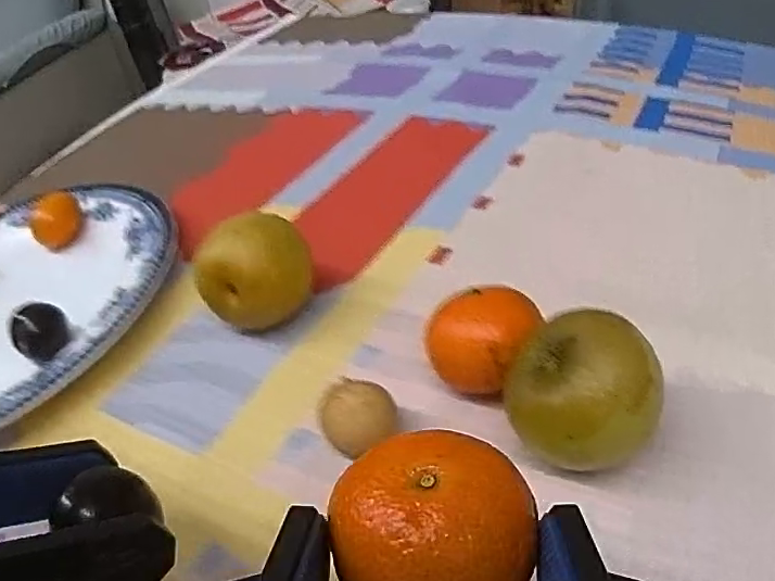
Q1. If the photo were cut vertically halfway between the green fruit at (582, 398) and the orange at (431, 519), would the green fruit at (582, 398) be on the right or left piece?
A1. Right

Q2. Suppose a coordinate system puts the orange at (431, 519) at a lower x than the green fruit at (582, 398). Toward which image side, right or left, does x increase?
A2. Right

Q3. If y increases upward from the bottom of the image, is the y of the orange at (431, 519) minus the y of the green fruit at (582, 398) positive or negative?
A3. Negative

